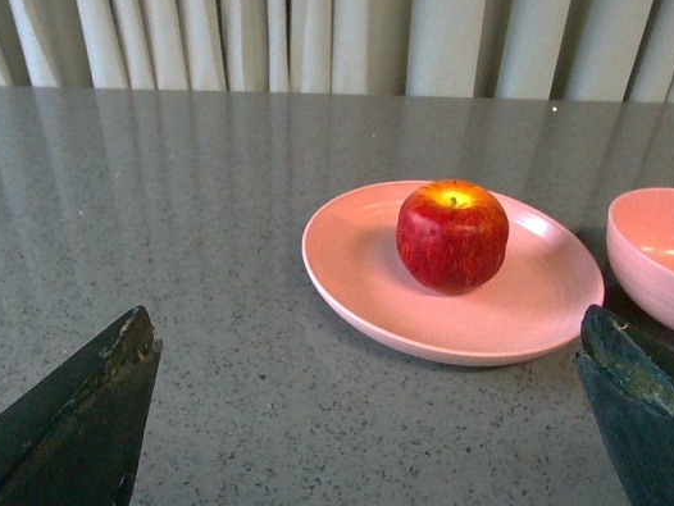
**Question:** Move the end effector until it points at the plate near 524,314 — how far in each direction, sideways and vertical in centimetres?
**Answer:** Right 12.5 centimetres / down 15.0 centimetres.

**Question:** Along the gripper's pointing direction, how far is the fingertip plane from the bowl near 664,231 in centimetres?
**Answer:** Approximately 23.4 centimetres.

**Question:** If I'm looking through this camera, how far away is the apple near 454,224 in centimetres?
**Answer:** Approximately 30.3 centimetres.

**Question:** does the gripper need to shift left to line up with the apple near 454,224
True or false?
**Answer:** False.

**Question:** sideways move needed to align with the bowl near 664,231 in centimetres?
**Answer:** Right 24.9 centimetres.

**Question:** What is the forward (approach-axis) distance from the jaw tips to the plate near 524,314 in centimetres?
**Answer:** Approximately 16.5 centimetres.

